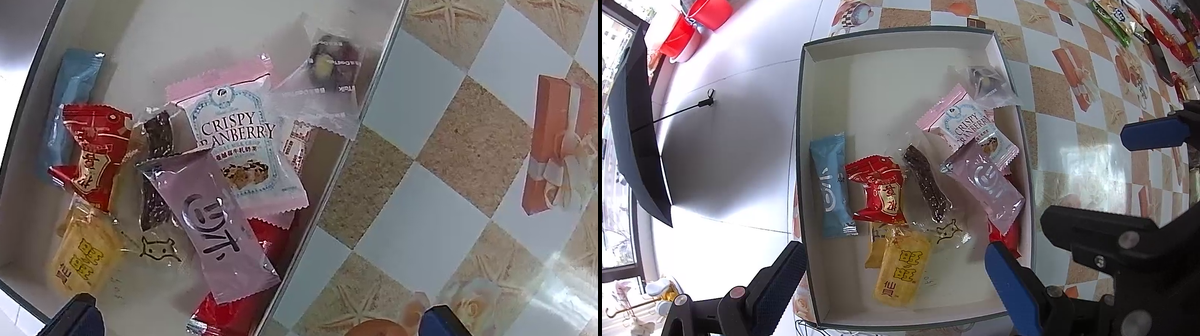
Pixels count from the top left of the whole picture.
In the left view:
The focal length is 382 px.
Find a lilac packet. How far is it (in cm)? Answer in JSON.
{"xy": [218, 232], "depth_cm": 18.9}
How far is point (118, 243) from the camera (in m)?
0.216
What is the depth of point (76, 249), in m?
0.222
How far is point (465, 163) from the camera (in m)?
0.205
